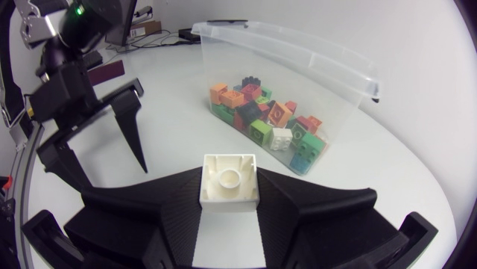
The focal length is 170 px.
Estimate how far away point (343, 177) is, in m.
0.235
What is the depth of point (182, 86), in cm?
44.0
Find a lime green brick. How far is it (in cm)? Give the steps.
Position in the image: (261, 129)
Opposite edges: (249, 126), (269, 138)
Apparent size = √((269 - 249)² + (138 - 126)²) = 23 px
Physical size ≈ 3.8 cm
Depth = focal length · physical size / apparent size = 170 · 3.8 / 23 = 28.1 cm
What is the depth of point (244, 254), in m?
0.151
